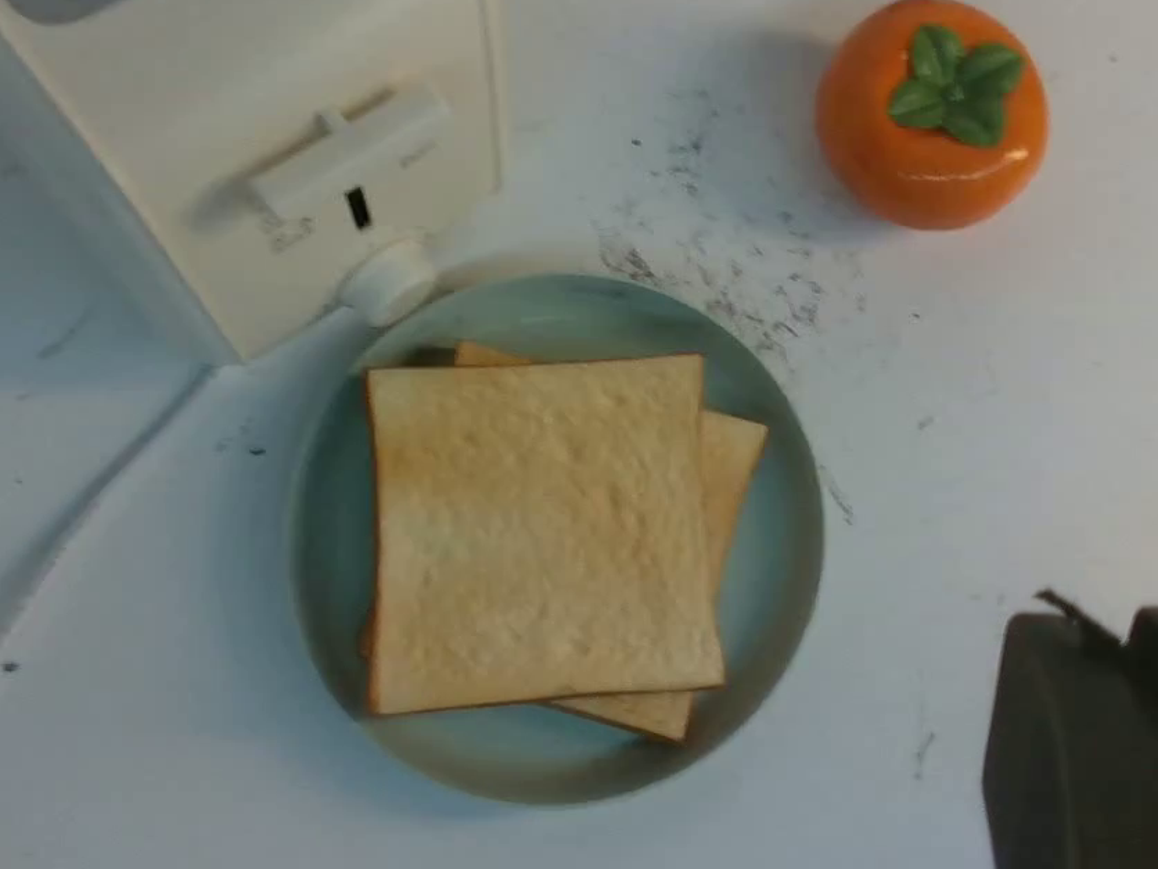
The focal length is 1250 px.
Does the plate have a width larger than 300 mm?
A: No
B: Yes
A
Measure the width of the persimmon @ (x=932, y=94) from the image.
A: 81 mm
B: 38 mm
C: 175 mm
A
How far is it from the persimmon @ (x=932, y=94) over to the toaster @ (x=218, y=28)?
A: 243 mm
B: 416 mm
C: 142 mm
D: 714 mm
A
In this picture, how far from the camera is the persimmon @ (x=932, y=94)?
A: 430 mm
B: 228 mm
A
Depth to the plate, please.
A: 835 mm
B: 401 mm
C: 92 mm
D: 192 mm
B
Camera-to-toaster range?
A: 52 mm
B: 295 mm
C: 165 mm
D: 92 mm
B
